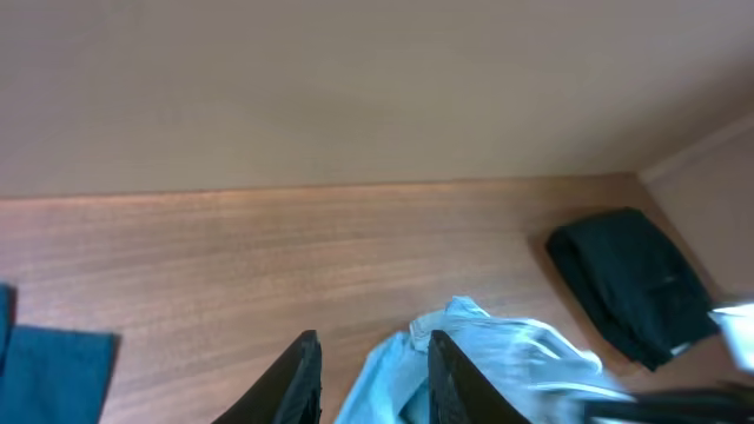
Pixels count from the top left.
State whether the blue garment @ [55, 363] appears left or right of the gripper. -> left
Tell me whether the jaws would still fall short of the blue garment @ [55, 363] once pushed 440 millimetres along their axis. -> No
